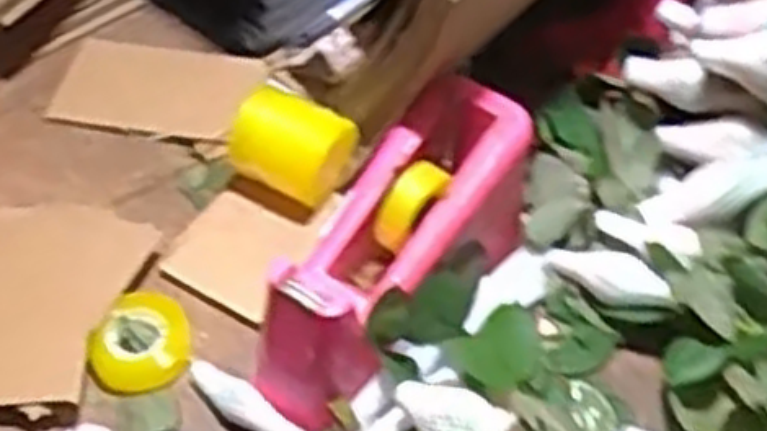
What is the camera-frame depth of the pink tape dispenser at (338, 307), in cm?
64.5
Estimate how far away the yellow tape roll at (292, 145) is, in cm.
71.4
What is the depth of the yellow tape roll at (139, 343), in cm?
66.3
